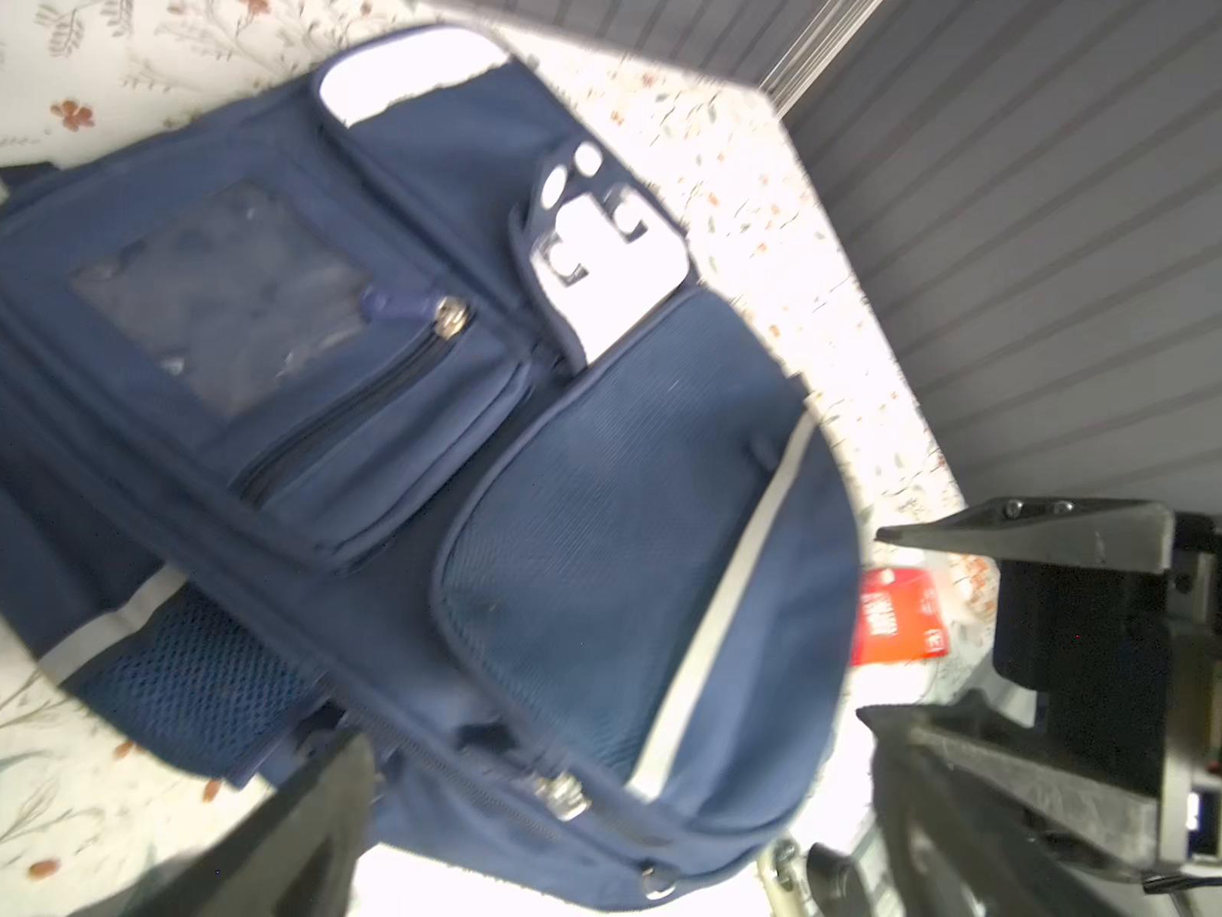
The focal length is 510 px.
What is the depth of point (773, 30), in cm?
65.9
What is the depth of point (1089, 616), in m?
0.183
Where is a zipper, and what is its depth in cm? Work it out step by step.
Position in the image: (258, 482)
Endpoints: (244, 501), (467, 306)
Size in pixels = √((467 − 244)² + (501 − 306)²) = 296 px
True size ≈ 10.4 cm
Distance = focal length × true size / size in pixels = 510 × 10.4 / 296 = 17.9 cm
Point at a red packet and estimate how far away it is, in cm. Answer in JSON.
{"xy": [900, 622], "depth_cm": 47.8}
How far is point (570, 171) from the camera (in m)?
0.264
